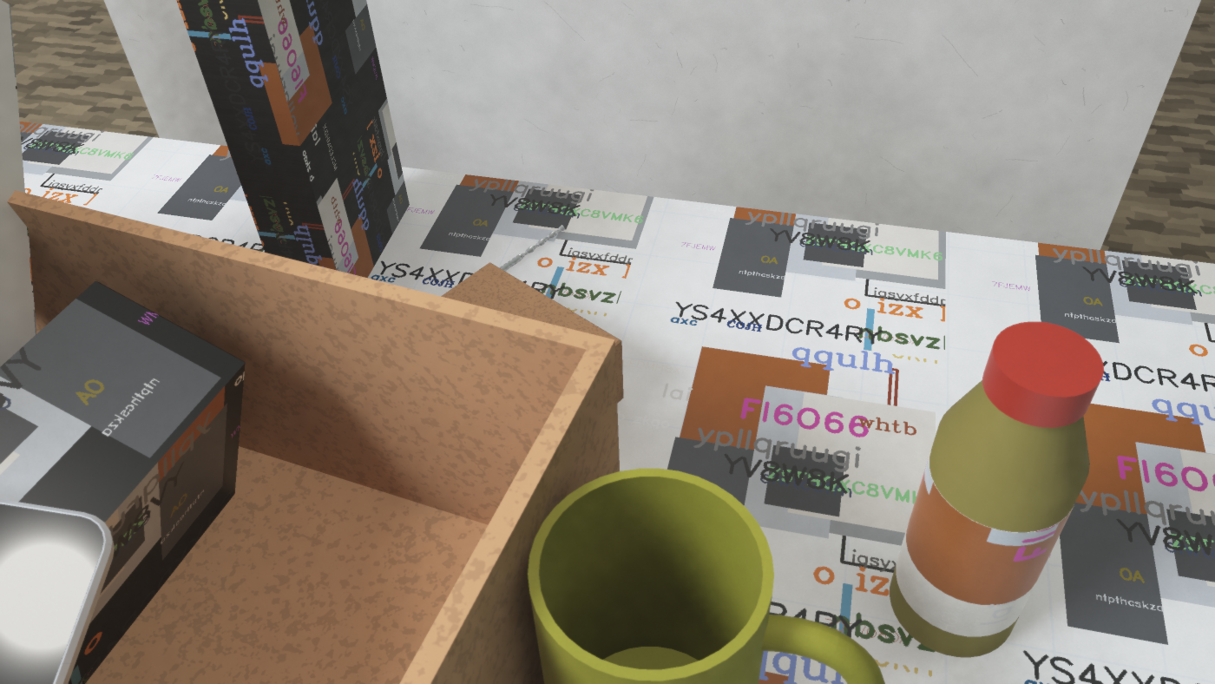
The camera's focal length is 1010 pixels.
Comparing the bottle at column 996, row 491 with pixel column 772, row 83, the nearer to the camera is the bottle at column 996, row 491.
Depth-wise, pixel column 25, row 113 exceeds pixel column 1025, row 359 by 1857 mm.
Along the camera's viewing axis, pixel column 594, row 4 is 780 mm out.
The estimated depth of pixel column 150, row 217 from the camera is 566 mm.
The camera's distance to pixel column 549, row 333 comes out to 317 mm.
The distance of the bottle at column 996, row 491 from pixel column 44, row 64 is about 2520 mm.
